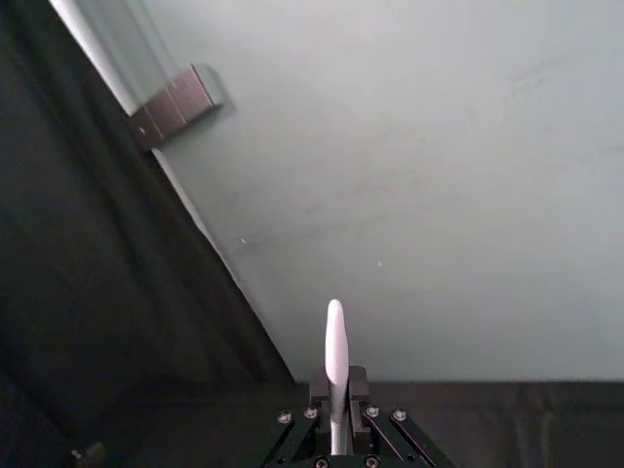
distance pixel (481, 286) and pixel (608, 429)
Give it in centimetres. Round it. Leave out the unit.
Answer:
41
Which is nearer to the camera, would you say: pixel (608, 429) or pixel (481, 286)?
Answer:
pixel (608, 429)
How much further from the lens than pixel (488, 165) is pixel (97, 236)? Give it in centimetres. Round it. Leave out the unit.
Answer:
26
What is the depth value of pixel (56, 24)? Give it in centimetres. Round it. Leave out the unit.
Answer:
84
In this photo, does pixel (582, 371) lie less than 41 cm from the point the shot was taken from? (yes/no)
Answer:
no
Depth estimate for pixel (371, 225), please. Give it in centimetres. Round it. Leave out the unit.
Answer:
78
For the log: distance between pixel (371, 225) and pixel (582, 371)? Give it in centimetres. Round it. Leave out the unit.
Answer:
49
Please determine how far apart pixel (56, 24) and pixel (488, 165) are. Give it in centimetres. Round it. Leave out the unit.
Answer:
95
